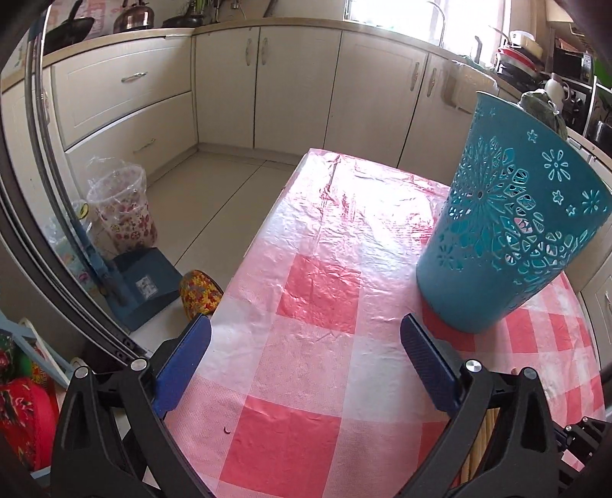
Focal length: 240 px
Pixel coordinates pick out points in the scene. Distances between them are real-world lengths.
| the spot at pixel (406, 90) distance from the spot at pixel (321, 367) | 107.4 centimeters. |
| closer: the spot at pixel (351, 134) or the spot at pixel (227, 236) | The spot at pixel (227, 236). |
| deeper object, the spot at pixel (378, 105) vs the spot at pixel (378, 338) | The spot at pixel (378, 105). |
